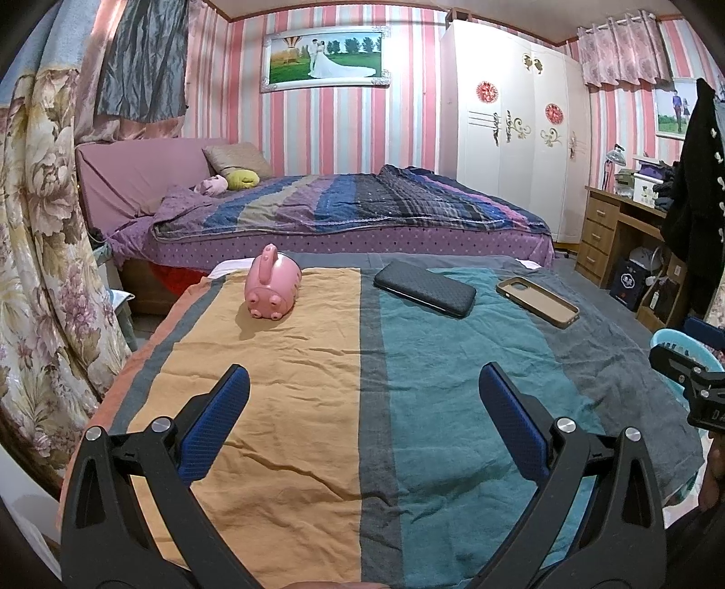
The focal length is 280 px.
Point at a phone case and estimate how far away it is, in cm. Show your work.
Pixel: (442, 293)
Endpoints: (380, 271), (472, 305)
Apparent size = sqrt((472 - 380)**2 + (305 - 271)**2) = 98 px
Physical size ~ 15.4 cm
Distance from the camera = focal length * physical size / apparent size = 280 * 15.4 / 98 = 44.0 cm
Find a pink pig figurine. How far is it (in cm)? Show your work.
Pixel: (273, 279)
Endpoints: (263, 317), (280, 254)
Apparent size = sqrt((280 - 263)**2 + (317 - 254)**2) = 65 px
Physical size ~ 8.8 cm
Distance from the camera = focal length * physical size / apparent size = 280 * 8.8 / 65 = 37.9 cm
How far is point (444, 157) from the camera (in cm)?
246.2
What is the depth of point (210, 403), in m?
0.074
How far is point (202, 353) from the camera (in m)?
0.284
